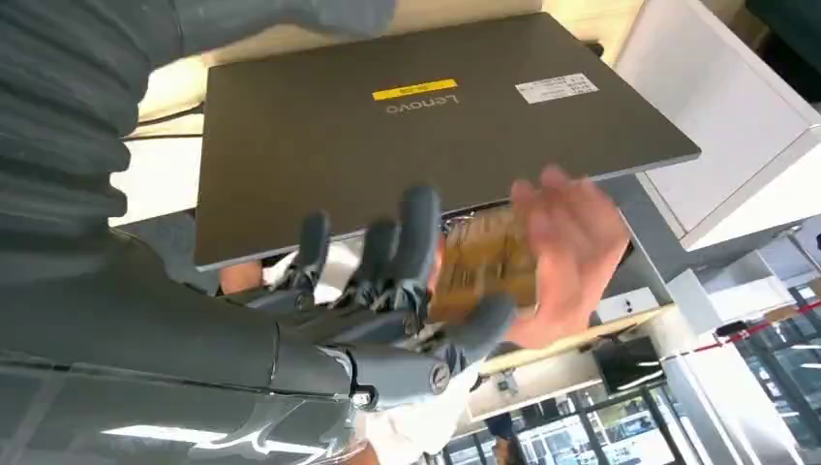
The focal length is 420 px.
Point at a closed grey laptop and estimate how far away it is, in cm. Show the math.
Pixel: (425, 127)
Endpoints: (200, 169), (625, 81)
Span in the image = sqrt((625 - 200)**2 + (169 - 81)**2) = 434 px
Real span ~ 36.5 cm
Depth = focal length * real span / span in the image = 420 * 36.5 / 434 = 35.3 cm
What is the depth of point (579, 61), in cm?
39.3
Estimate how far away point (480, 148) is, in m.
0.322
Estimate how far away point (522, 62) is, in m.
0.395
